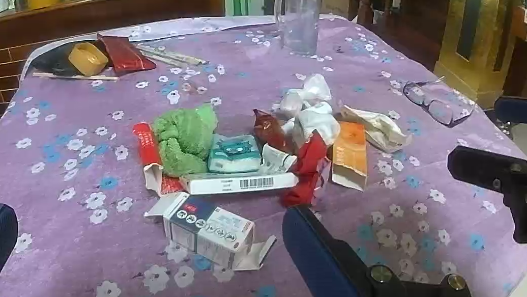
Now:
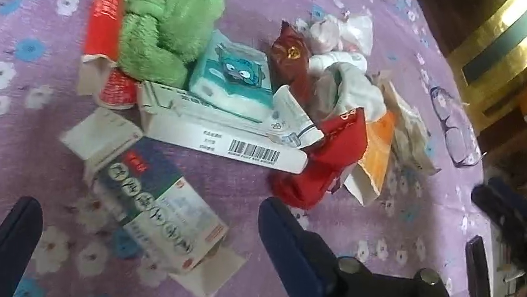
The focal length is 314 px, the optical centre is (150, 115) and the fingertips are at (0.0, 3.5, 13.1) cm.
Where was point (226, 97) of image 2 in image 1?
[230, 163]
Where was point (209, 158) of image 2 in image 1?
[231, 195]
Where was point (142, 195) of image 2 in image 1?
[198, 221]
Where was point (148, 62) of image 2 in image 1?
[180, 162]
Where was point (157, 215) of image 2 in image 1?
[210, 227]
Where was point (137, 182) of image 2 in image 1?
[193, 216]
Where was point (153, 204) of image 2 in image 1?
[206, 223]
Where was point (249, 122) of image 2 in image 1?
[250, 172]
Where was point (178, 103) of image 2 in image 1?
[203, 176]
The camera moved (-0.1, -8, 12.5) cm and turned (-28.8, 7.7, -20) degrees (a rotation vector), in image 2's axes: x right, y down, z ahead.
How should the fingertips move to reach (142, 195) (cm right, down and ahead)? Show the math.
Match in image 1: (198, 221)
Lens distortion: small
Without the rotation = (198, 221) rotated by (28.8, -7.7, 20) degrees = (144, 64)
Parallax in y = 64 - 195 = -131 px
Pixels from centre = 64 - 115 = -51 px
Depth = (focal length * move down - pixels from centre * move ahead) / parallax = (314 * (-8) - (-51) * 12.5) / (-131) = (-2512 - (-637.5)) / (-131) = -1874.5 / (-131) = 14.3 cm
Right of the camera = (x - centre x) * depth / focal length = (142 - 150) * 14.3 / 314 = -0.4 cm
Down from the camera = (y - centre y) * depth / focal length = (195 - 115) * 14.3 / 314 = 3.6 cm
From the fingertips = (right, down, depth) - fingertips = (-0.4, 3.6, 14.3) - (0.0, 3.5, 13.1) = (-0.4, 0.1, 1.2) cm
Between the fingers? maybe
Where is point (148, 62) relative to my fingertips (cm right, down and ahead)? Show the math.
Match in image 1: (180, 162)
Lens distortion: small
Without the rotation = (180, 162) rotated by (28.8, -7.7, 20) degrees = (148, 3)
Parallax in y = 3 - 62 = -59 px
Pixels from centre = 3 - 115 = -112 px
Depth = (focal length * move down - pixels from centre * move ahead) / parallax = (314 * (-8) - (-112) * 12.5) / (-59) = (-2512 - (-1400)) / (-59) = -1112 / (-59) = 18.8 cm
Right of the camera = (x - centre x) * depth / focal length = (148 - 150) * 18.8 / 314 = -0.1 cm
Down from the camera = (y - centre y) * depth / focal length = (62 - 115) * 18.8 / 314 = -3.2 cm
From the fingertips = (right, down, depth) - fingertips = (-0.1, -3.2, 18.8) - (0.0, 3.5, 13.1) = (-0.1, -6.7, 5.7) cm
Between the fingers? no
